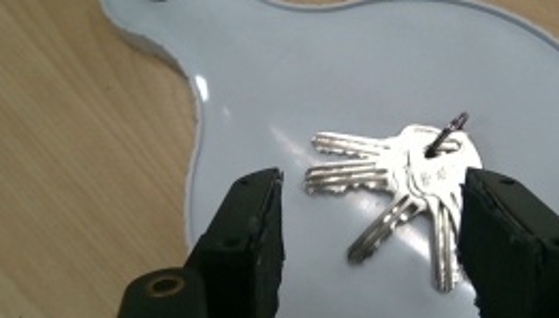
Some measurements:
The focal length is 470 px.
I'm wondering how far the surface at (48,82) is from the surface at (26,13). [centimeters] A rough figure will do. I'd say 4 cm.
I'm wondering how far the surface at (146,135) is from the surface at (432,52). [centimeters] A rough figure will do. I'd say 13 cm.
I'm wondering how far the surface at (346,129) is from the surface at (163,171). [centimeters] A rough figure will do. I'd say 8 cm.
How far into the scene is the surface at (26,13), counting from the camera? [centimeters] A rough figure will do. Maybe 24 cm.
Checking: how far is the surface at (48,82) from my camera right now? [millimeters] Approximately 228 mm.
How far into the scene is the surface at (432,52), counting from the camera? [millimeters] I'd estimate 184 mm.
